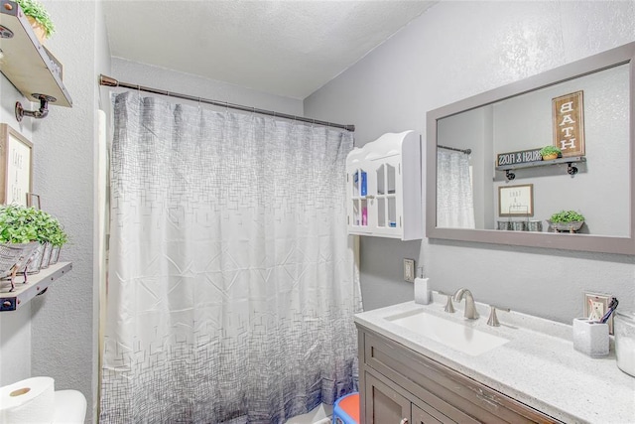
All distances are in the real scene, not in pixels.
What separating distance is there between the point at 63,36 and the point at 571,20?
193 centimetres

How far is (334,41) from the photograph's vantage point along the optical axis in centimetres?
196

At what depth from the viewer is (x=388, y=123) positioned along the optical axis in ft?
6.46

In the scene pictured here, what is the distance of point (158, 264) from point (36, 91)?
899 mm

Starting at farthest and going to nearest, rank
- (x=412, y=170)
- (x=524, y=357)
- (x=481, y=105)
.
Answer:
1. (x=412, y=170)
2. (x=481, y=105)
3. (x=524, y=357)

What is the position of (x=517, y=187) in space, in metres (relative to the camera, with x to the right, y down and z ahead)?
(0.86, -0.11, 1.30)

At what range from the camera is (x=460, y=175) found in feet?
5.08

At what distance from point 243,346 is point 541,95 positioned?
1.95 m

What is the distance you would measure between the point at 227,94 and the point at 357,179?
1404 millimetres

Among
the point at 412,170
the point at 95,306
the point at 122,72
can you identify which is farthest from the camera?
the point at 122,72

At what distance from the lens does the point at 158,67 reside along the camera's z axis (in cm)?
227

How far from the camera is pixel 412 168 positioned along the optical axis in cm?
170

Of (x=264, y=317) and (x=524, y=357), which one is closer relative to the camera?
(x=524, y=357)

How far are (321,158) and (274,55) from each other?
0.80 m

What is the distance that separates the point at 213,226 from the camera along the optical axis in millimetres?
1746

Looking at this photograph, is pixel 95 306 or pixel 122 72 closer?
pixel 95 306

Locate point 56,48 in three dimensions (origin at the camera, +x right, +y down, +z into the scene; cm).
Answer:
(-99, -62, 114)

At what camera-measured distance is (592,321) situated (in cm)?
103

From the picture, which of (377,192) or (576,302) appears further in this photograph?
(377,192)

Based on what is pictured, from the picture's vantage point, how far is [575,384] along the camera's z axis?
33.7 inches

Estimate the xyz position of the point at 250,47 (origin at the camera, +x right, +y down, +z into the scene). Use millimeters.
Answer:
(-447, -1099, 2016)

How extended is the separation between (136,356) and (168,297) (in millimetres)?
303

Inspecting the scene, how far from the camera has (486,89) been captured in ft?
4.69
